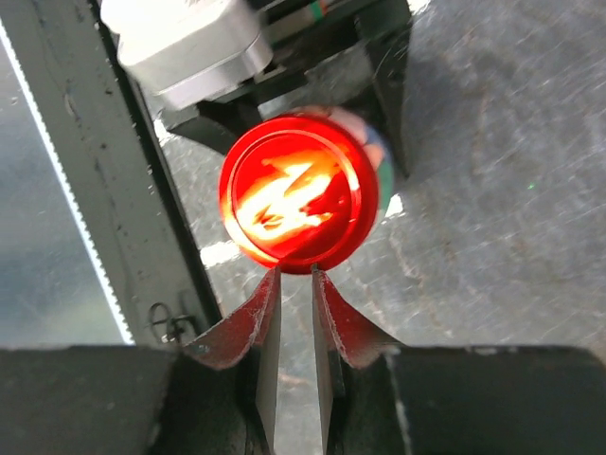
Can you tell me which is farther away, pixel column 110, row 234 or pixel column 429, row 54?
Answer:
Pixel column 110, row 234, by depth.
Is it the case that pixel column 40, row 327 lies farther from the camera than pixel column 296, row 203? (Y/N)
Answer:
Y
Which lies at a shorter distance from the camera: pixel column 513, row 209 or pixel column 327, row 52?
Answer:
Pixel column 327, row 52 is closer to the camera.
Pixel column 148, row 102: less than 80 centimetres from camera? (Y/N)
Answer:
Y
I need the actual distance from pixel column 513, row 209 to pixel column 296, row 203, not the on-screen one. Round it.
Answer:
I get 16 centimetres.
